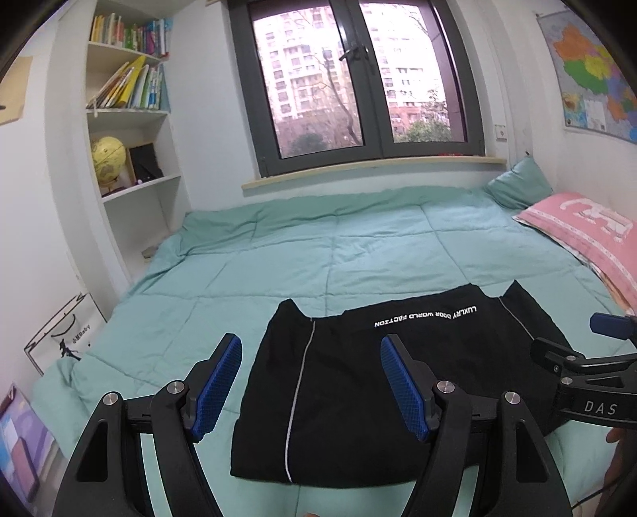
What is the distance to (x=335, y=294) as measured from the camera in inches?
23.00

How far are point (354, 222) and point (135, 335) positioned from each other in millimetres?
853

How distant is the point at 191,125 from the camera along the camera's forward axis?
98.5cm

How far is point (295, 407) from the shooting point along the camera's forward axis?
26.7cm

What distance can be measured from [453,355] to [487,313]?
0.333ft

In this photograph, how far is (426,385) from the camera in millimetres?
72

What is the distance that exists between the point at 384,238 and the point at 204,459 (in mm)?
771

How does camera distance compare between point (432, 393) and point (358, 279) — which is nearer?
point (432, 393)

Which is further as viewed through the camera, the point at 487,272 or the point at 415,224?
the point at 415,224

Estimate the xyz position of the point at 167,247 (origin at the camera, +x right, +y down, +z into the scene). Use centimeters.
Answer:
(-66.2, -10.3, 94.3)

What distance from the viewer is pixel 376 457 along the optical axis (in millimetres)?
198

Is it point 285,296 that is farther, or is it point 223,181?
point 223,181

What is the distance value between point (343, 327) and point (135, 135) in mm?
1417

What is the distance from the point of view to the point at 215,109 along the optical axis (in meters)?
0.948

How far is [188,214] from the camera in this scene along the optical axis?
1153 mm

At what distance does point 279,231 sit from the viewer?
3.257 feet

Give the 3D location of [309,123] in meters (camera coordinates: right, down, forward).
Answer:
(-0.032, -0.702, 1.023)

